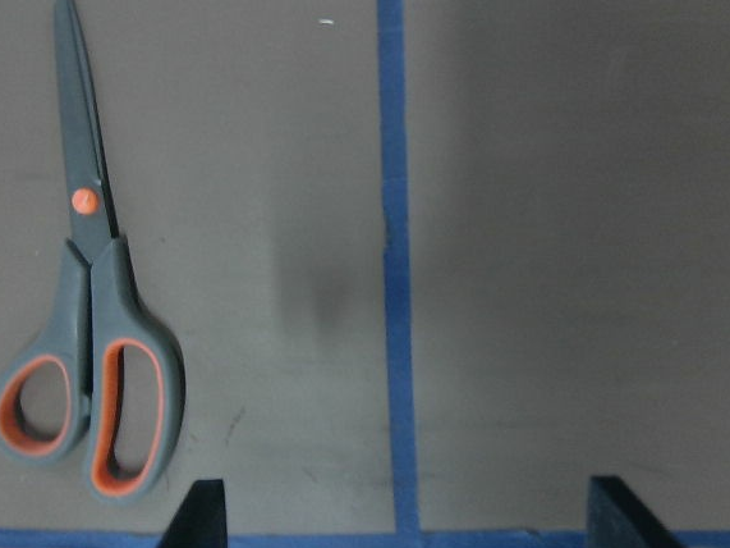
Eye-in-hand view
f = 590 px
camera-to-spot at x=307, y=160 distance (mm): 231
the spot at x=275, y=544 depth (from camera) (mm): 251
direct distance the spot at x=275, y=544–the spot at x=587, y=82 (mm): 224
